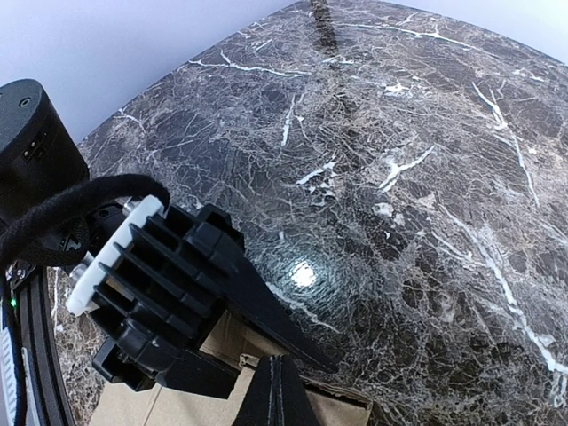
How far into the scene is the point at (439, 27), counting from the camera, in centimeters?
35.6 centimeters
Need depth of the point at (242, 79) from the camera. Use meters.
0.404 meters
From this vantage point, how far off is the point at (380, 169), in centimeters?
24.6 centimeters
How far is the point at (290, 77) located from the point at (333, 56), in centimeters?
7.1 centimeters
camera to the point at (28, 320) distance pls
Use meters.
0.272 meters
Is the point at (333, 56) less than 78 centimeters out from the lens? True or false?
true
